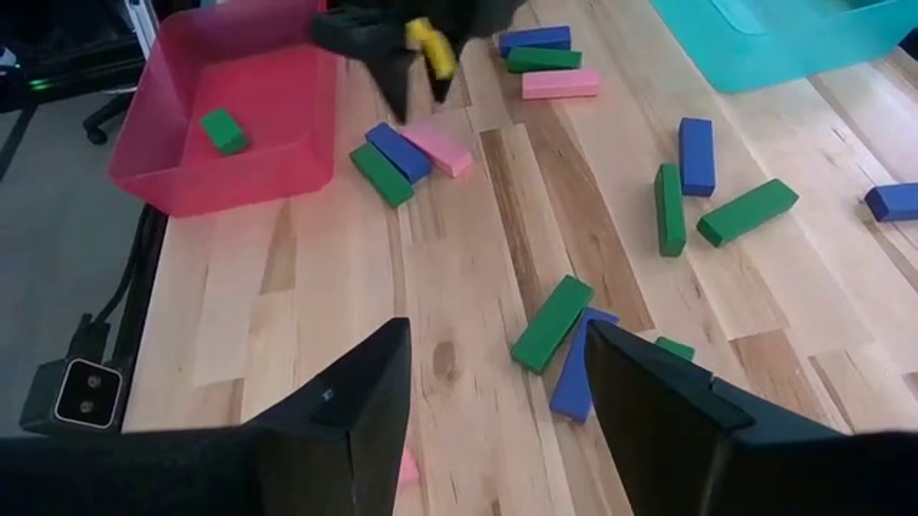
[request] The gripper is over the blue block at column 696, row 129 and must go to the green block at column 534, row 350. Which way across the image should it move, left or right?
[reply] left
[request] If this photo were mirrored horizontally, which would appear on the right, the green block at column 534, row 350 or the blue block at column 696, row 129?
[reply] the green block
